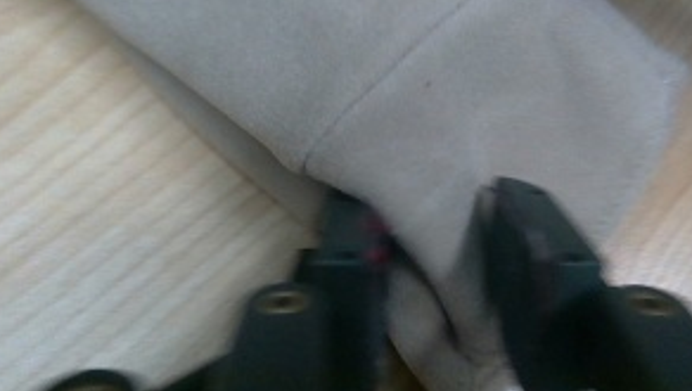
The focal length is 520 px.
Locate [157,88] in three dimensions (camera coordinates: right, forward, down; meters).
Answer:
(-0.043, 0.122, -0.024)

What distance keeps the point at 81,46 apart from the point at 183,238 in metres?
0.058

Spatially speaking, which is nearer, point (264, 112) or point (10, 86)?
point (264, 112)

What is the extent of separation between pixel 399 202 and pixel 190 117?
0.171 feet

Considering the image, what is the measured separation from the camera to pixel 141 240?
111 mm

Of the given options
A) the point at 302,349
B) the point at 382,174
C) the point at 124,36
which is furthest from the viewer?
the point at 124,36

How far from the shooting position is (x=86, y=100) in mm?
125

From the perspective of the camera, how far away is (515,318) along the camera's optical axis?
8.0 centimetres

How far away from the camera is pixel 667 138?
0.122 m

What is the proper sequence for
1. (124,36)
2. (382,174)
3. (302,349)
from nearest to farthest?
(302,349) → (382,174) → (124,36)

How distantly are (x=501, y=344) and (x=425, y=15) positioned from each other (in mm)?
68

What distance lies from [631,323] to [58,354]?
0.100m

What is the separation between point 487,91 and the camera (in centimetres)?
10.7

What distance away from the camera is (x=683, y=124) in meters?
0.130

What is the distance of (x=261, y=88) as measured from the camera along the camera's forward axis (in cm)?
10.2

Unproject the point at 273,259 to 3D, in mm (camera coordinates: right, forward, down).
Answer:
(-15, 111, 14)

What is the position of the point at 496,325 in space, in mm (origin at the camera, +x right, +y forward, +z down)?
(26, 88, 23)

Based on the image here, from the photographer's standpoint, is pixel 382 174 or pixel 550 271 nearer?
pixel 550 271

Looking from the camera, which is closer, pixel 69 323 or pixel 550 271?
pixel 550 271

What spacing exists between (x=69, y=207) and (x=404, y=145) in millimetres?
72

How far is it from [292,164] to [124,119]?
49 millimetres

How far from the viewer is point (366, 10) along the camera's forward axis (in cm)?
10.6

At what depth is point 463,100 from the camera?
0.105 m
